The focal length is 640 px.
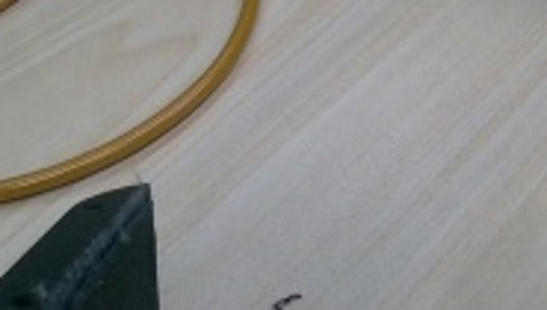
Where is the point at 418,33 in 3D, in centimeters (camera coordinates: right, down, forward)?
(4.4, -3.7, 19.4)

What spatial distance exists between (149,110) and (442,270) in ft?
0.295

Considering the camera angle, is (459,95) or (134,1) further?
(134,1)

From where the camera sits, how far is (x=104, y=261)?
80mm

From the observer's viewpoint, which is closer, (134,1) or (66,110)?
(66,110)

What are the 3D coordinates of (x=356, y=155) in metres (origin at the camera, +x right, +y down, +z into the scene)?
(0.022, 0.000, 0.168)

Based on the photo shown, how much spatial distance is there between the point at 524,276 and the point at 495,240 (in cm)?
1.1

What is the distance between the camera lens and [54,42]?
200mm

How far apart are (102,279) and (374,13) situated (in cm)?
14.6

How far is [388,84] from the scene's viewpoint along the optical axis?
7.18 inches

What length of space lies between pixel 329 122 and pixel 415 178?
0.029 metres

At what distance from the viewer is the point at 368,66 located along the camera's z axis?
0.615 feet

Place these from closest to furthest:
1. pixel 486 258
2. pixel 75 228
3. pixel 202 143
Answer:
pixel 75 228
pixel 486 258
pixel 202 143

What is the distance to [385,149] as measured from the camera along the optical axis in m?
0.168

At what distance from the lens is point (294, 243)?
0.501ft

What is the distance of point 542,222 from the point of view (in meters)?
0.151

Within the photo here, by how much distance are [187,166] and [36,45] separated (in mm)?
68

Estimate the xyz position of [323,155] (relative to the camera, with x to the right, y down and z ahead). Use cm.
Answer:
(1.3, 0.0, 16.9)

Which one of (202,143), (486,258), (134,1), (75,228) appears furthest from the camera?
(134,1)

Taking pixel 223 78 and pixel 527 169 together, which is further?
pixel 223 78

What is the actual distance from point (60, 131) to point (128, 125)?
0.018 metres

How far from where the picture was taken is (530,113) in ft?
0.566

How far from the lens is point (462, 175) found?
0.529 ft
